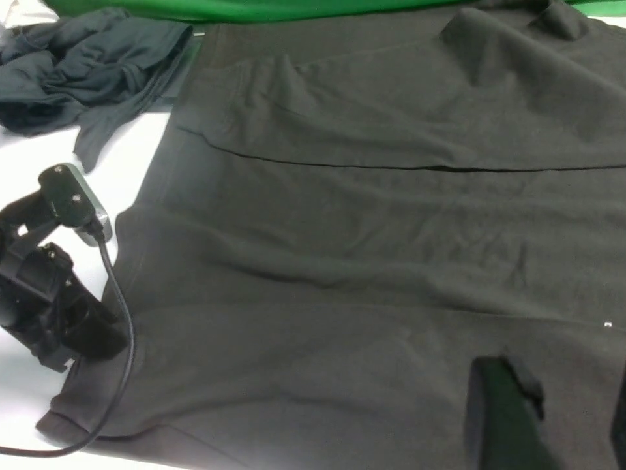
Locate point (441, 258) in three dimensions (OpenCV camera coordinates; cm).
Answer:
(10.5, 1.9, 48.0)

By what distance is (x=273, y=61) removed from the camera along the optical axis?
63.9cm

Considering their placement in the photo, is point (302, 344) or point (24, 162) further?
point (24, 162)

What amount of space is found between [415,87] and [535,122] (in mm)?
119

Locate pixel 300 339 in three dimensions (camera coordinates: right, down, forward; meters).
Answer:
(-0.010, 0.083, 0.472)

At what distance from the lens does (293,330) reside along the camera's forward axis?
47.8 centimetres

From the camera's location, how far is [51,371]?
52.5cm

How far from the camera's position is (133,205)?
58.8 cm

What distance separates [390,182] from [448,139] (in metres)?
0.07

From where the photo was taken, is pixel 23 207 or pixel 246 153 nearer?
pixel 23 207

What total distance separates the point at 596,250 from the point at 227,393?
12.07 inches

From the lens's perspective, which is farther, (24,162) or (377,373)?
(24,162)

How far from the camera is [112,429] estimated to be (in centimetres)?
47.2

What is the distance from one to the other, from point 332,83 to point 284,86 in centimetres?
5.0

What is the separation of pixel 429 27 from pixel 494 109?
13.0cm

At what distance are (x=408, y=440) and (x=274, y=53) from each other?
432 mm

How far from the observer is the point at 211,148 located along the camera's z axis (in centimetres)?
60.6

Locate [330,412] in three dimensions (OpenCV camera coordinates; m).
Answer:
(0.013, 0.131, 0.436)

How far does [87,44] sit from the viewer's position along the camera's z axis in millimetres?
679

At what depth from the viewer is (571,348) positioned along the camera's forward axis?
1.358ft

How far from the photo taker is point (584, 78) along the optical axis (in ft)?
1.72
